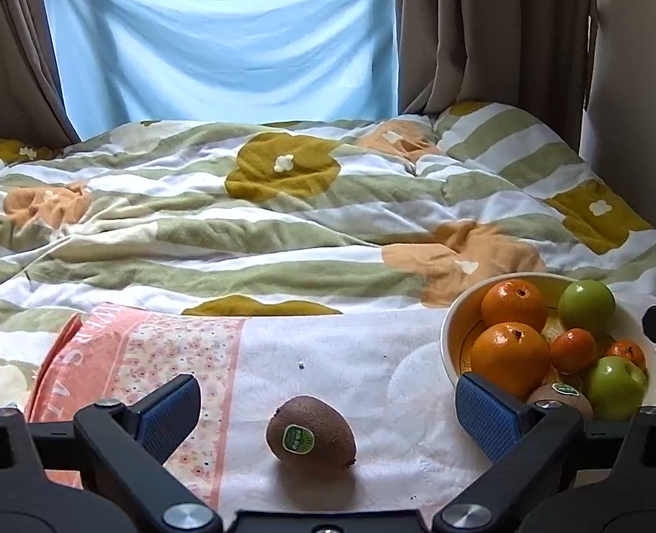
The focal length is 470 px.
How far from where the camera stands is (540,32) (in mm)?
1186

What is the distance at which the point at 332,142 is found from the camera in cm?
104.0

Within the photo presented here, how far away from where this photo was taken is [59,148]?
1391 mm

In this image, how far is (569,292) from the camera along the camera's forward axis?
1.241 feet

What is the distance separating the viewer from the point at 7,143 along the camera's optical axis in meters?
1.213

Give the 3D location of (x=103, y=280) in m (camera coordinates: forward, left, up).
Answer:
(0.808, 0.416, -0.025)

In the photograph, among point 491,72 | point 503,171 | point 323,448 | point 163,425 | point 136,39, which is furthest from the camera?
point 136,39

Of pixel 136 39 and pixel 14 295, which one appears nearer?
pixel 14 295

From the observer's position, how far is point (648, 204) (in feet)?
3.480

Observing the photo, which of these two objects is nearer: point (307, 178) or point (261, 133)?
point (307, 178)

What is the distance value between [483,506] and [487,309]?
33.9cm

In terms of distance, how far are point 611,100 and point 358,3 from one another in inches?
33.03

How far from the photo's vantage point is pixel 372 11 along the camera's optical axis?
1.353 metres

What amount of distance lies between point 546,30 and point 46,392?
1473 mm

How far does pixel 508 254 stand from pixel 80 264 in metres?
0.799

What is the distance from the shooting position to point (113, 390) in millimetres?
368

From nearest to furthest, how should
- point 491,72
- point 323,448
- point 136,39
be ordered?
1. point 323,448
2. point 491,72
3. point 136,39

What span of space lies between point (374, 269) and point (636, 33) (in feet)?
3.345

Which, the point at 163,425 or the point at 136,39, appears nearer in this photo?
the point at 163,425

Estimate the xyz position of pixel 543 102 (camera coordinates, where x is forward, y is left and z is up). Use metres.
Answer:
(1.313, -0.676, 0.518)

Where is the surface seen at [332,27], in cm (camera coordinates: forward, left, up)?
(138.4, -1.5, 76.8)

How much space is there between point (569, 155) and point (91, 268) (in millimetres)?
1095

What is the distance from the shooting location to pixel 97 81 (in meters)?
1.414
